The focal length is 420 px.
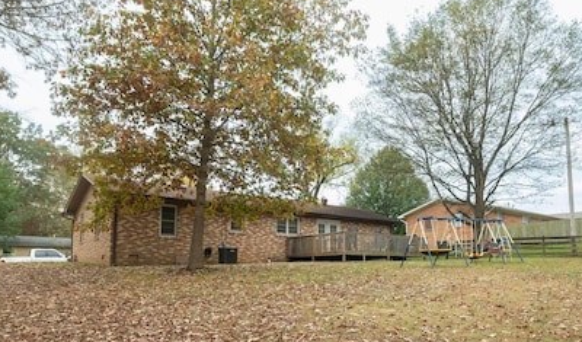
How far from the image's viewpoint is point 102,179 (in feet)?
46.4

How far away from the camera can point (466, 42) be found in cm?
2043

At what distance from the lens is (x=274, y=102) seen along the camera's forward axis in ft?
41.6

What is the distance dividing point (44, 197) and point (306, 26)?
147 ft

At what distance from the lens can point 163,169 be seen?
45.0 feet

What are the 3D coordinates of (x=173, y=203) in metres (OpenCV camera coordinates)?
(-5.43, 1.60, 21.37)

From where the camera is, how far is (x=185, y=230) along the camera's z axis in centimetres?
2161

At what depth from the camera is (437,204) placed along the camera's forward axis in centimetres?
3335

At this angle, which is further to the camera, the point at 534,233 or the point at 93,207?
the point at 534,233

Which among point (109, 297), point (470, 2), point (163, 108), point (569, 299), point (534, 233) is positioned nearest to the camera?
point (569, 299)

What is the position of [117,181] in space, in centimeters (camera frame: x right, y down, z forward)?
(-524, 37, 1416)

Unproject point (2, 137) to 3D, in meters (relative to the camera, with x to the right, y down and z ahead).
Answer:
(-29.19, -3.19, 49.55)

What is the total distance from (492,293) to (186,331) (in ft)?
22.0

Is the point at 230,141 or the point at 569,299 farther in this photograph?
the point at 230,141

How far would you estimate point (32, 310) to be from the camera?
9330mm

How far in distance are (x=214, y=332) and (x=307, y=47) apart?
997cm

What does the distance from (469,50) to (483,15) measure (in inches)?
66.6

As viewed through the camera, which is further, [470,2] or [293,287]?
[470,2]

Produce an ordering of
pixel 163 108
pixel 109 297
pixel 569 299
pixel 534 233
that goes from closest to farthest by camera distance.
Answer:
1. pixel 569 299
2. pixel 109 297
3. pixel 163 108
4. pixel 534 233

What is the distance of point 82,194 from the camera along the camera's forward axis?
25.0 m

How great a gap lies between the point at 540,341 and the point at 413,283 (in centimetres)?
571

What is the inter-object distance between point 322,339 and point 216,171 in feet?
29.3

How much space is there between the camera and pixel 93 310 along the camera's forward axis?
912 cm
